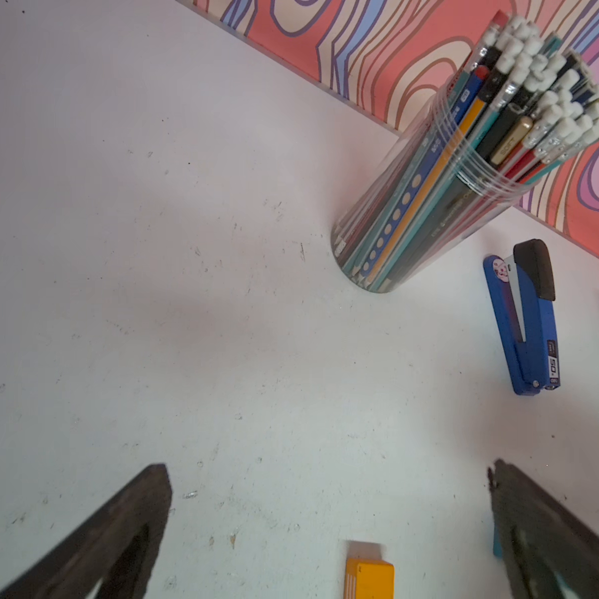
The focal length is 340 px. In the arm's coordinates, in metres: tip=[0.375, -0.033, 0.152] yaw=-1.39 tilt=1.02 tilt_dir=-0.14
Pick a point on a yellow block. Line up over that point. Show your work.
Yellow block: at (370, 577)
Where the gripper would land: (226, 482)
Offset right in the picture ≈ 0.092 m
Offset up in the picture ≈ -0.049 m
Picture right, in the arm's axes = (cos(yaw), sin(yaw)) = (cos(-1.39), sin(-1.39)) = (0.180, -0.984)
Picture up, in the arm's axes = (-sin(yaw), cos(yaw)) = (0.984, 0.180)
Move = offset right * picture right + offset up * picture up = 0.092 * (0.180, -0.984) + (-0.049) * (0.984, 0.180) = (-0.032, -0.099) m
Goal = tip + move = (0.375, -0.033) + (-0.032, -0.099) = (0.343, -0.132) m
Length of the move = sqrt((-0.032)^2 + (-0.099)^2) = 0.104 m
Lined up before the move (within 0.02 m)? 0.104 >= 0.02, so no
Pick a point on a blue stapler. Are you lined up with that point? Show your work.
Blue stapler: at (520, 279)
Where the gripper would land: (226, 482)
Offset right in the picture ≈ 0.274 m
Offset up in the picture ≈ 0.178 m
Picture right, in the arm's axes = (cos(yaw), sin(yaw)) = (cos(-1.39), sin(-1.39)) = (0.180, -0.984)
Picture up, in the arm's axes = (-sin(yaw), cos(yaw)) = (0.984, 0.180)
Move = offset right * picture right + offset up * picture up = 0.274 * (0.180, -0.984) + 0.178 * (0.984, 0.180) = (0.224, -0.238) m
Goal = tip + move = (0.375, -0.033) + (0.224, -0.238) = (0.599, -0.271) m
Length of the move = sqrt(0.224^2 + (-0.238)^2) = 0.327 m
Lined up (within 0.02 m)? 0.327 >= 0.02, so no
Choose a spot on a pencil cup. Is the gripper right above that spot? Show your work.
Pencil cup: at (437, 192)
Where the gripper would land: (226, 482)
Offset right in the picture ≈ 0.085 m
Offset up in the picture ≈ 0.151 m
Picture right, in the arm's axes = (cos(yaw), sin(yaw)) = (cos(-1.39), sin(-1.39)) = (0.180, -0.984)
Picture up, in the arm's axes = (-sin(yaw), cos(yaw)) = (0.984, 0.180)
Move = offset right * picture right + offset up * picture up = 0.085 * (0.180, -0.984) + 0.151 * (0.984, 0.180) = (0.164, -0.056) m
Goal = tip + move = (0.375, -0.033) + (0.164, -0.056) = (0.539, -0.089) m
Length of the move = sqrt(0.164^2 + (-0.056)^2) = 0.173 m
Lined up (within 0.02 m)? 0.173 >= 0.02, so no
